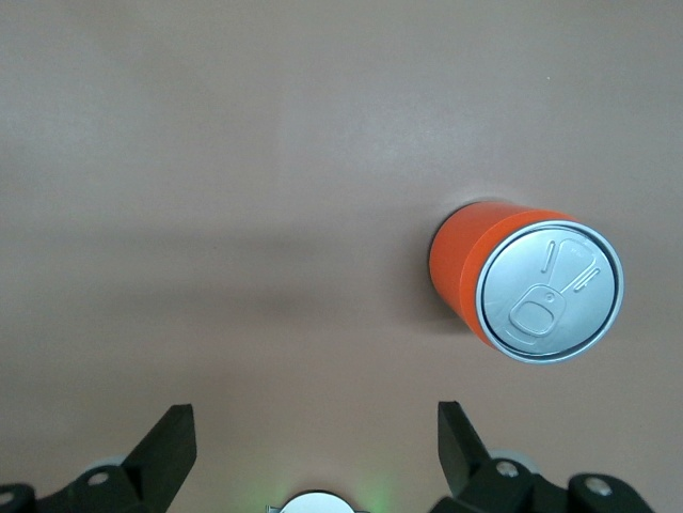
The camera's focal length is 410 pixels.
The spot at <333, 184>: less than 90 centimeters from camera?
yep

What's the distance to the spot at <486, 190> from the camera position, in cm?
Maybe 62.7 centimeters.

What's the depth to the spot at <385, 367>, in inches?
Maybe 26.9 inches.

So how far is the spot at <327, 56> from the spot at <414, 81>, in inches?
Approximately 5.2 inches.

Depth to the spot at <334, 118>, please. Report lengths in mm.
Roughly 605 millimeters.

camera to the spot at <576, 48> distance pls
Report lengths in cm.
It's 58.7 centimeters away.

